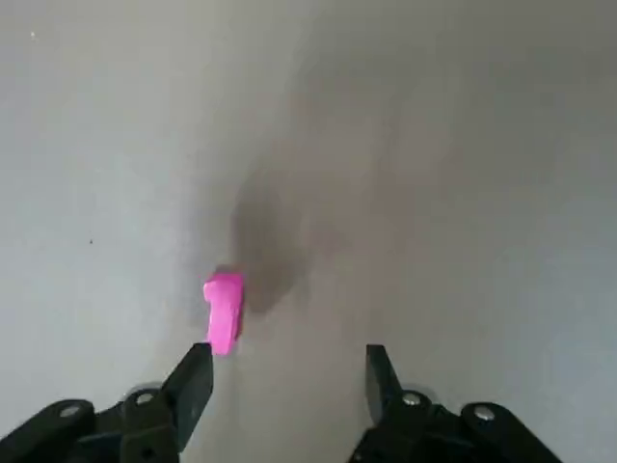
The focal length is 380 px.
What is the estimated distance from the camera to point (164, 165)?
0.566 ft

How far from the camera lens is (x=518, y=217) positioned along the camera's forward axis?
0.170 m

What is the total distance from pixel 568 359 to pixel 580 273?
0.044 metres

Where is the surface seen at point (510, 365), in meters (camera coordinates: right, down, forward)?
(0.100, 0.064, 0.185)

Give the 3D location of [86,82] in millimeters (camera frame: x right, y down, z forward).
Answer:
(-100, -69, 166)

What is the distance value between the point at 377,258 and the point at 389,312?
2.8cm

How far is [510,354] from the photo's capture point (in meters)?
0.184

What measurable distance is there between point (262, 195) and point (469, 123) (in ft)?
0.317

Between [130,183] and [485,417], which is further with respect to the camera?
[130,183]

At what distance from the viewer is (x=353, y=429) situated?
0.198 metres

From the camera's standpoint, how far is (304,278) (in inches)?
7.14

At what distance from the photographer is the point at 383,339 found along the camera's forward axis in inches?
7.33

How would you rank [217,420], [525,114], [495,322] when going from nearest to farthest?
[525,114] < [495,322] < [217,420]

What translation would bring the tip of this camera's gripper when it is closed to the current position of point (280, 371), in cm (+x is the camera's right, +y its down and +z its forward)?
(-0.7, 1.9, 3.7)

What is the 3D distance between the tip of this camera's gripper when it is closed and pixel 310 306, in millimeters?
34

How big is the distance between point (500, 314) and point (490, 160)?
2.92 inches

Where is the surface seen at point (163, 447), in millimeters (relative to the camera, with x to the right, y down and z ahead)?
(-31, 44, 77)

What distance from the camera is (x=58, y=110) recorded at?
0.555ft

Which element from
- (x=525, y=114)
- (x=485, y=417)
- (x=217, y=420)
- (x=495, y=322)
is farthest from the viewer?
(x=217, y=420)

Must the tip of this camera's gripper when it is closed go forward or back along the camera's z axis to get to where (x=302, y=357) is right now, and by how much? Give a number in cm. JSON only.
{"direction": "forward", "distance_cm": 3.5}

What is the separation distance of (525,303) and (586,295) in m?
0.028

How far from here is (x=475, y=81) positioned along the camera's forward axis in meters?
0.157

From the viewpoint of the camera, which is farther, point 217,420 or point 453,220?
point 217,420

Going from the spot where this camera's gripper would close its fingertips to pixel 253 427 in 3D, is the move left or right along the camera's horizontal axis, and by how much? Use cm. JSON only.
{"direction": "left", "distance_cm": 2.3}

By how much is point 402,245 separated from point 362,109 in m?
0.064

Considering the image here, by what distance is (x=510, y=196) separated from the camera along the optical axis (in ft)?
0.550
